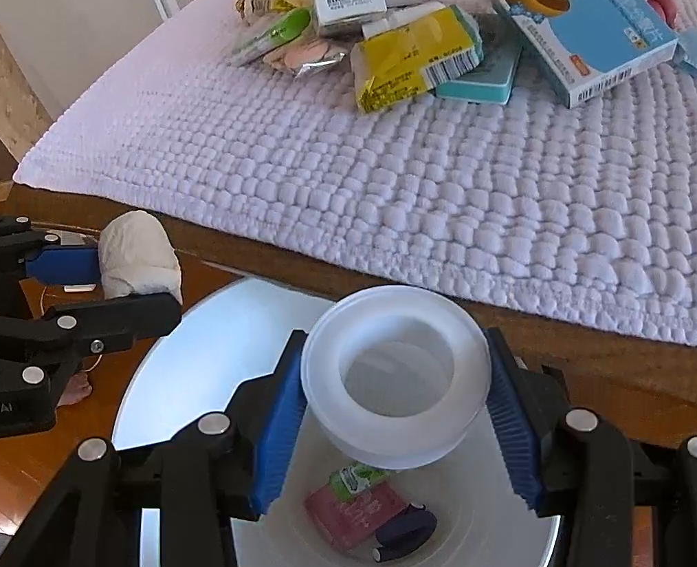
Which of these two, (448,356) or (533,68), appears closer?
(448,356)

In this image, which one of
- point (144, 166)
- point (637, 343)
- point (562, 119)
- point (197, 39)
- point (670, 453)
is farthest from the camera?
point (197, 39)

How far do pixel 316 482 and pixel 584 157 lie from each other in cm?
42.3

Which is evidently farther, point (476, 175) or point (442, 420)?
point (476, 175)

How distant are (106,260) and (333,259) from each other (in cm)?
9.3

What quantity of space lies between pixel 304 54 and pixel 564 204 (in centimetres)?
17.6

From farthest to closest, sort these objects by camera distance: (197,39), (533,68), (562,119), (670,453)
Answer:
(197,39) → (533,68) → (562,119) → (670,453)

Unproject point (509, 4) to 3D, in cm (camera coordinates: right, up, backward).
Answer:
(8.6, 15.2, -18.4)

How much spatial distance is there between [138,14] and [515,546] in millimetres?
970

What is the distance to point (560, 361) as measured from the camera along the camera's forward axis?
132 millimetres

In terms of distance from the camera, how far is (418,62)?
18.4cm

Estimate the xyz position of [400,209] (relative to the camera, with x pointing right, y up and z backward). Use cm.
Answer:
(2.1, 3.1, -17.4)

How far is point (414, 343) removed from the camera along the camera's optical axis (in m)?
0.12

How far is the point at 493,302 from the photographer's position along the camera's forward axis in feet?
0.47

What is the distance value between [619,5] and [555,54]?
5.3 centimetres

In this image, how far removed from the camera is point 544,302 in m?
0.14

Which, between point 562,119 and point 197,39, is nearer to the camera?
point 562,119

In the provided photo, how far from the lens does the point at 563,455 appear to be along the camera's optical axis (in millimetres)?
69

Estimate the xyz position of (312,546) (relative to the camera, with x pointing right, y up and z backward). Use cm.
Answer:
(-4.6, -28.0, -39.0)

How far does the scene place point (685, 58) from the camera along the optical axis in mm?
173

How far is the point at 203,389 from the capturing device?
1.032ft

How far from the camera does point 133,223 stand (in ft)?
0.51

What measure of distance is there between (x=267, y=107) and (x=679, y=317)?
24.1 cm
